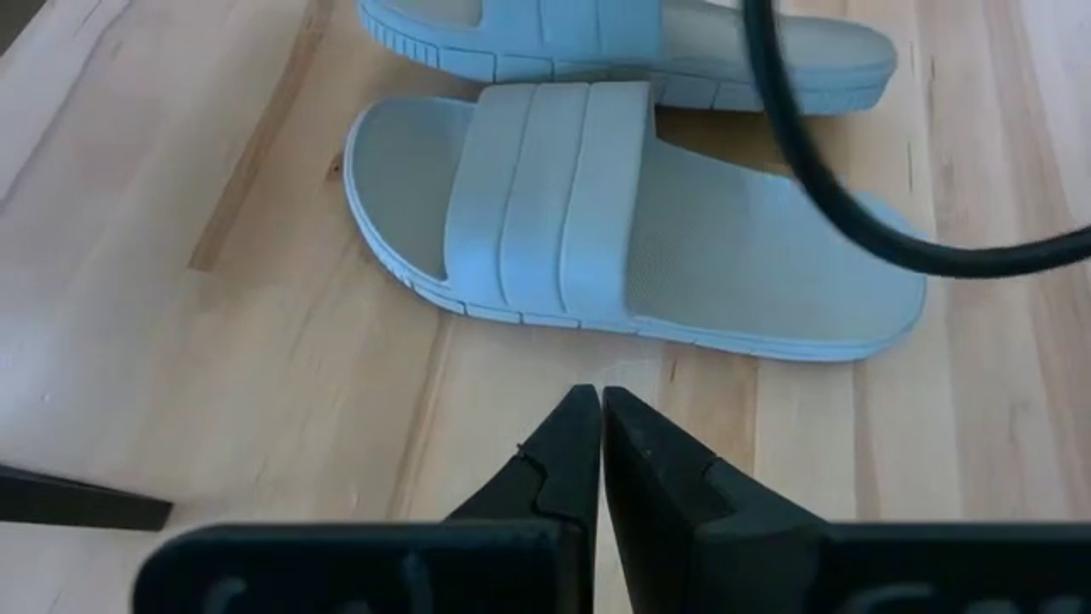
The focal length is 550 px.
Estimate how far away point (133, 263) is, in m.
0.264
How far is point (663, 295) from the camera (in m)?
0.235
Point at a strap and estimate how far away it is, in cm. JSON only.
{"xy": [548, 178], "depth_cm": 21.2}
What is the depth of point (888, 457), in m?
0.261
